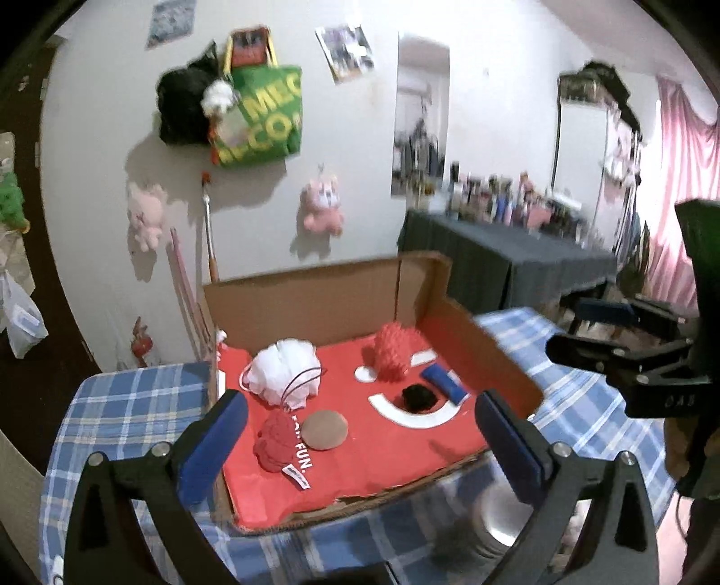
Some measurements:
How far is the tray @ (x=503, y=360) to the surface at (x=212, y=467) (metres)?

around 0.350 metres

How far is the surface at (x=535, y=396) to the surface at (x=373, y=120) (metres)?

around 1.191 metres

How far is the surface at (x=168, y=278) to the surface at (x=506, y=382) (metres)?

around 1.293 metres

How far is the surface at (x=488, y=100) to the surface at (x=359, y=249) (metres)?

around 1.147 metres

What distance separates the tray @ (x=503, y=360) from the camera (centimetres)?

around 32.7 centimetres

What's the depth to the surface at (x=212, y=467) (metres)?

around 0.073 metres

